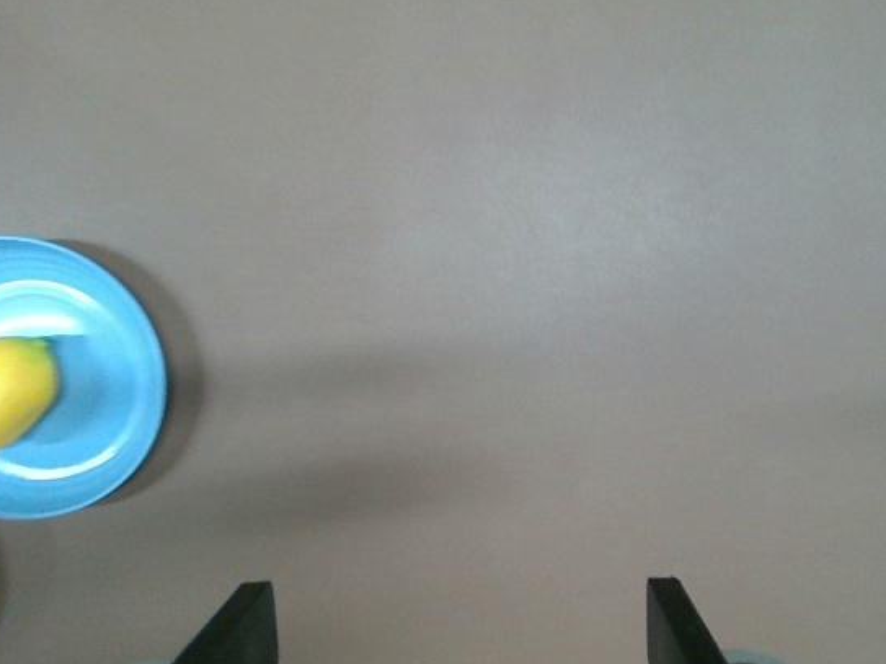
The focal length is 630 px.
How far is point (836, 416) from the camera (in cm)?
50.4
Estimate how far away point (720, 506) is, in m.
0.509
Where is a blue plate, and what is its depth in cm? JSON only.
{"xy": [41, 289], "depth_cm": 45.2}
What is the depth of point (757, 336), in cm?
49.2
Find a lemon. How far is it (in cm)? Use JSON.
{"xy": [17, 364], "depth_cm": 42.4}
